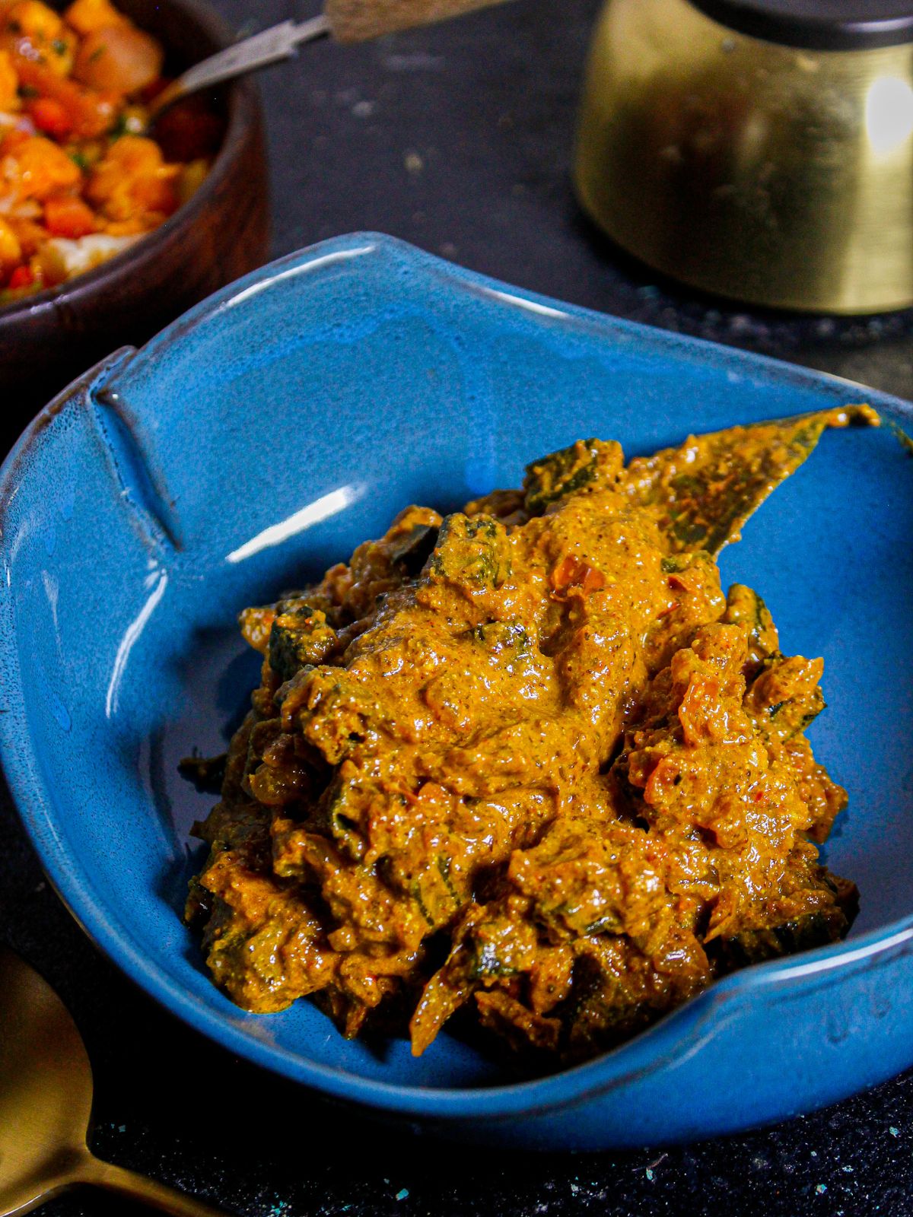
Question: I'm curious how long the mustard curry dish at (527, 762) is.
A) 0.069m
B) 0.123m
C) 0.218m
Answer: B

Question: how far is it the mustard curry dish at (527, 762) to the green curry leaf piece at (727, 476)
A) 0.077m
B) 0.047m
Answer: A

Question: Check which of the mustard curry dish at (527, 762) and the green curry leaf piece at (727, 476) is farther from the camera.
A) the green curry leaf piece
B) the mustard curry dish
Answer: A

